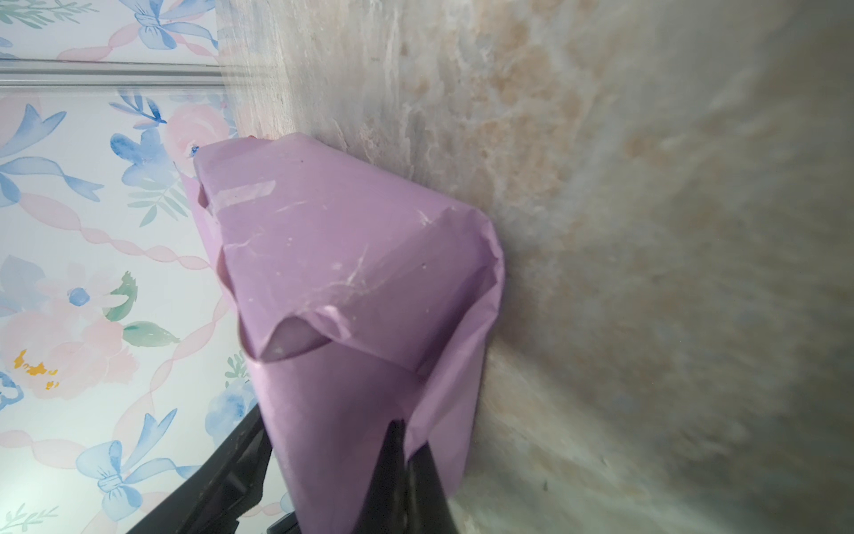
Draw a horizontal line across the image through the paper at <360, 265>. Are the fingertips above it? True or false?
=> False.
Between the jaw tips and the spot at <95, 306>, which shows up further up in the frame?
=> The spot at <95, 306>.
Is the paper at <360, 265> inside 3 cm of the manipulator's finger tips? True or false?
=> False.
